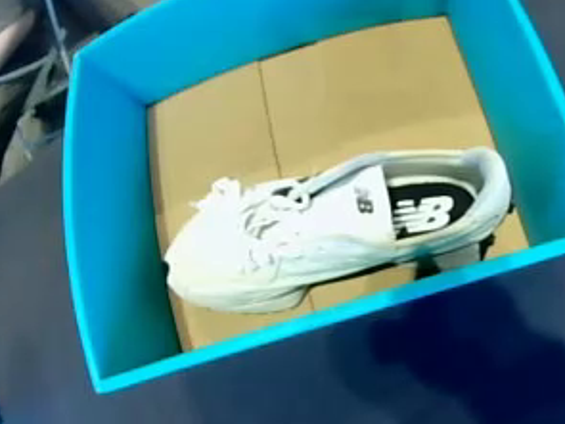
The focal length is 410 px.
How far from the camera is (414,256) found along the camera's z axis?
278mm

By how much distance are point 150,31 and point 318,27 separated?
173 mm

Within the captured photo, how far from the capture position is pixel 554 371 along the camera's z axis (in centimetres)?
28.9

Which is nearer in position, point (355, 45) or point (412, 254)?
point (412, 254)

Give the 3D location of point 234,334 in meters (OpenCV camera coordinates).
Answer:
(-0.050, 0.112, 0.374)

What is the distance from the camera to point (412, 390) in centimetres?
32.3

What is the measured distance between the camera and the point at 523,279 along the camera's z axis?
0.319 metres

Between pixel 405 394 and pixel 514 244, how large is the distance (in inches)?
6.85

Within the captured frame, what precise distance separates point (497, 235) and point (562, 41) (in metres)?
0.267

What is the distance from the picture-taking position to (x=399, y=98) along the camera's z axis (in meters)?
0.386

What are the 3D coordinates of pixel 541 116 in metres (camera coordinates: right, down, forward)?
(0.177, -0.079, 0.245)

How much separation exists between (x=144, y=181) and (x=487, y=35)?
362mm

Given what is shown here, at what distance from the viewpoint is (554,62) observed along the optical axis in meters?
0.364

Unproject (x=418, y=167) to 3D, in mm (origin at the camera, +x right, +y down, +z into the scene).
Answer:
(101, -35, 295)

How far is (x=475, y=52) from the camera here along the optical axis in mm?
343

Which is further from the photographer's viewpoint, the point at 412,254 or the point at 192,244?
the point at 192,244

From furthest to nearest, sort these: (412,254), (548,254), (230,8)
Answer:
(230,8) > (412,254) > (548,254)

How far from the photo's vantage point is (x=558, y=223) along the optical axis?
25.1 cm

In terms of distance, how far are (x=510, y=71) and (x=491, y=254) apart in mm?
168

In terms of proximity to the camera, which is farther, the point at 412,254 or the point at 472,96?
the point at 472,96

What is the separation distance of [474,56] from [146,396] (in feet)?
1.582

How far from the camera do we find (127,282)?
34.2 centimetres

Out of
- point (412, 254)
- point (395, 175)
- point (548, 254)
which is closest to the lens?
point (548, 254)
